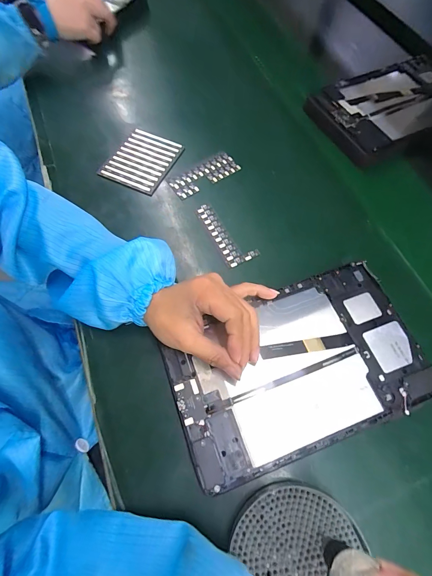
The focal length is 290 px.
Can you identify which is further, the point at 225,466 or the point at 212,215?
the point at 212,215

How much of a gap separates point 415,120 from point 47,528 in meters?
0.673

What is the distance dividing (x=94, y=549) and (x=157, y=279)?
0.231 m

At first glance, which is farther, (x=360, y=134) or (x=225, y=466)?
(x=360, y=134)

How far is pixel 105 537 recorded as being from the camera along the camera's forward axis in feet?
0.794

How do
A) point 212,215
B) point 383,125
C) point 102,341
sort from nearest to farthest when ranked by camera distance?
point 102,341
point 212,215
point 383,125

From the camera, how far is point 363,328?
0.300 metres

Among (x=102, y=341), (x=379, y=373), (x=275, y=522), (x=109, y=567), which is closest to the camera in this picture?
(x=109, y=567)

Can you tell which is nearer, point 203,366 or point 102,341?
point 203,366

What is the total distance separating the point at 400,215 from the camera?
37.7cm

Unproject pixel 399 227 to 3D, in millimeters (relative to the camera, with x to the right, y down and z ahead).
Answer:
(231, -77, 370)

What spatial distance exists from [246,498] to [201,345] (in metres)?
0.139

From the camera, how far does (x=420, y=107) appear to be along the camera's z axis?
1.493 ft

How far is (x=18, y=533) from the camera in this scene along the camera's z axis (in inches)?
10.71

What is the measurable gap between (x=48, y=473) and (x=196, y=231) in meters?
0.340

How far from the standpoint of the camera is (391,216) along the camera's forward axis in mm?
376

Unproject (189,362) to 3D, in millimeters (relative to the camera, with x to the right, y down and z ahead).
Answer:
(-26, 73, 287)

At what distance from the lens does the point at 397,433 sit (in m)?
0.284

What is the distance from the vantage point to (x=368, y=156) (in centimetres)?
41.4

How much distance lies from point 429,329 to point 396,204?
6.40 inches

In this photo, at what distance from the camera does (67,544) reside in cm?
24.4

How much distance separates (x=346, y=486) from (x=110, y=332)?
0.277 m

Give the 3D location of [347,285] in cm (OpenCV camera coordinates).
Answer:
(14.2, -0.3, 31.8)
